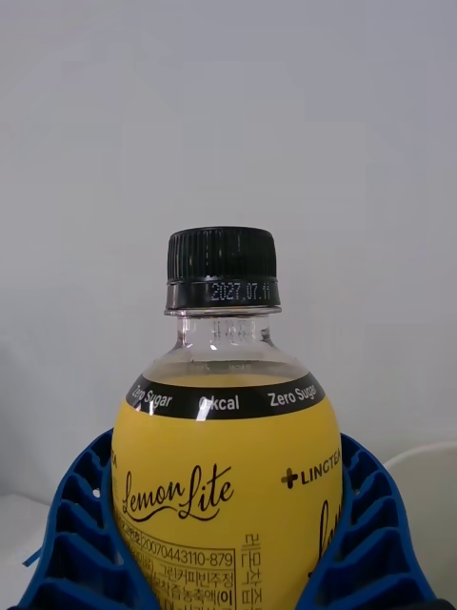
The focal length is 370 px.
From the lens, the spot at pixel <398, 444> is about 38.6 cm away.
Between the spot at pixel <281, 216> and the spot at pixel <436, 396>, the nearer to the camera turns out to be the spot at pixel <436, 396>.
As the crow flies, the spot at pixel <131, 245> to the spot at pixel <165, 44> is 24.7 cm.
